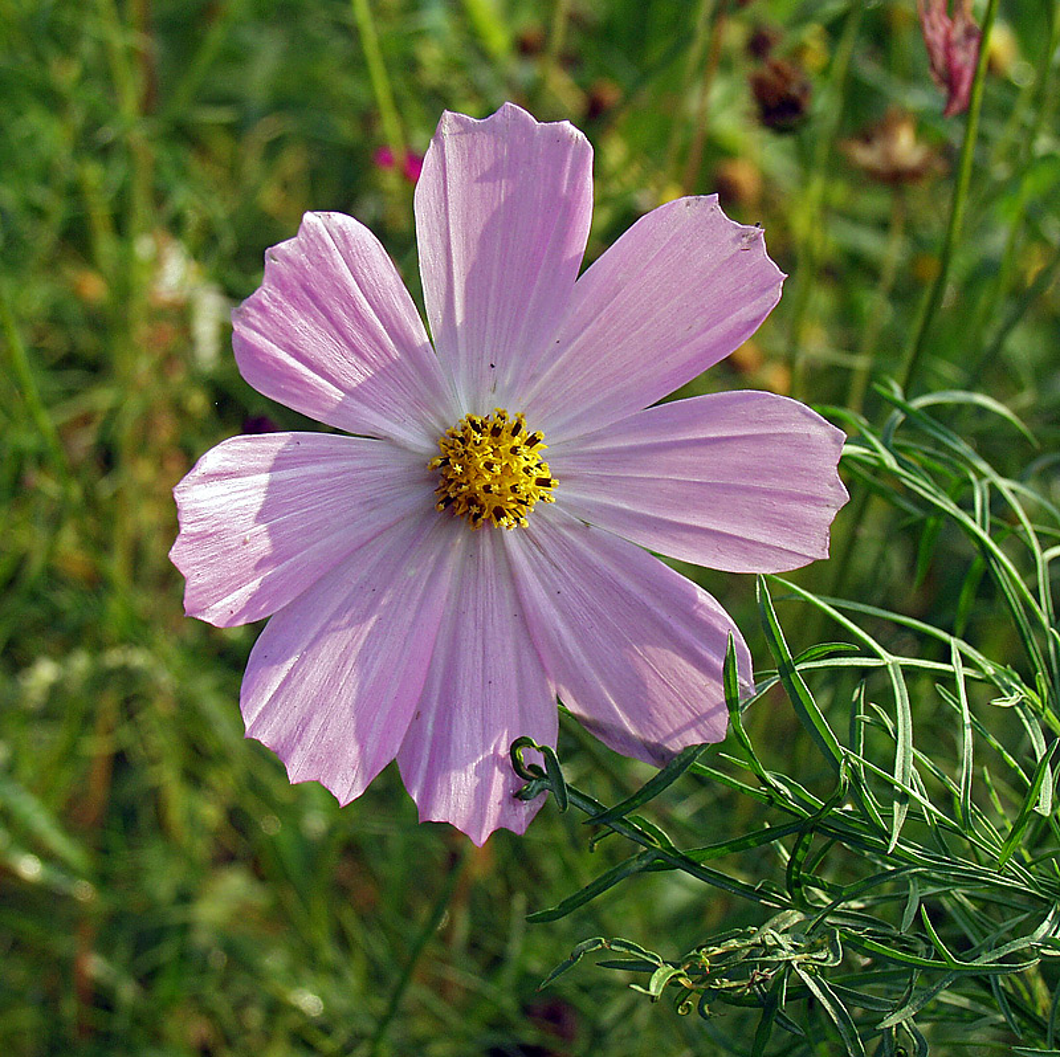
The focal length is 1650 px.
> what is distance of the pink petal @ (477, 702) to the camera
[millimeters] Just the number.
173
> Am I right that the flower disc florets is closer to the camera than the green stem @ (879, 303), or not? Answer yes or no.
Yes.
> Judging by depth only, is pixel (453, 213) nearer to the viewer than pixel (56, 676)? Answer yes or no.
Yes.
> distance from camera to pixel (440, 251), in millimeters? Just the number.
173
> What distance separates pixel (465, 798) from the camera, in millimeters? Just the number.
168
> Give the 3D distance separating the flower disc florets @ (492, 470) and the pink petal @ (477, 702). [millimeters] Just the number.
26
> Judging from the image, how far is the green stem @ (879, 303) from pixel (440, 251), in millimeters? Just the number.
102
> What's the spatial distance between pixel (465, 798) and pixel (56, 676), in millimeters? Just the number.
115
